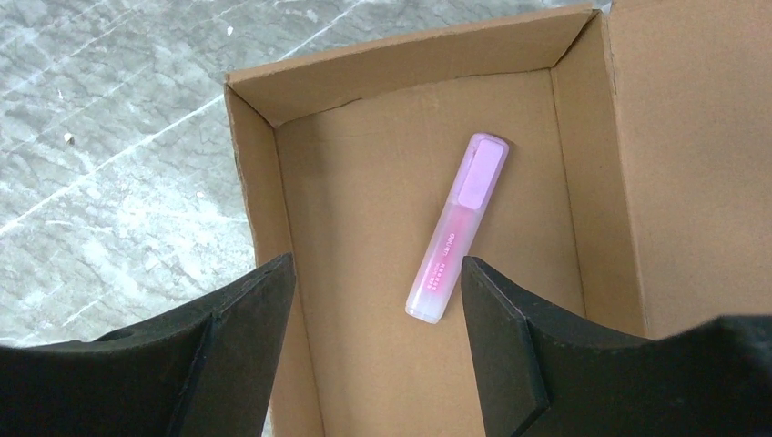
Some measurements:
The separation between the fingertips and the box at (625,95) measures 14.3 cm.
